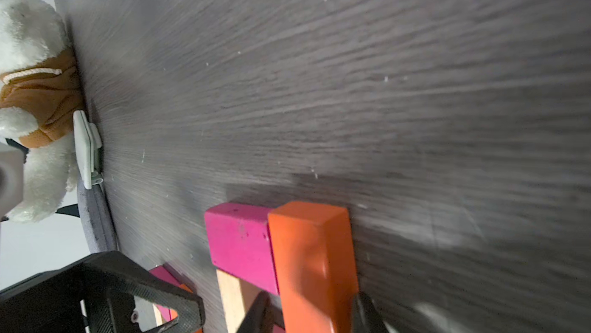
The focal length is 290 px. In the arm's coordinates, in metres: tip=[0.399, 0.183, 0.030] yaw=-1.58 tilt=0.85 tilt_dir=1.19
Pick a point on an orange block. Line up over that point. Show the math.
Orange block: pixel (312, 282)
Spot straight below the gripper: (319, 304)
Gap right in the image ≈ -0.002 m
Gap up in the image ≈ 0.008 m
Image right, in the arm's axes = (cos(yaw), sin(yaw)) = (cos(-1.58), sin(-1.58)) = (-0.009, -1.000)
Image up, in the arm's axes = (-sin(yaw), cos(yaw)) = (1.000, -0.009)
Move = gap right × image right + gap up × image up = -0.002 × (-0.009, -1.000) + 0.008 × (1.000, -0.009) = (0.008, 0.002) m
New position = tip + move = (0.399, 0.183) + (0.008, 0.002) = (0.407, 0.185) m
Length of the move = √(0.008² + 0.002²) = 0.008 m
Lined up already (within 0.02 m)? 0.008 < 0.02, so yes
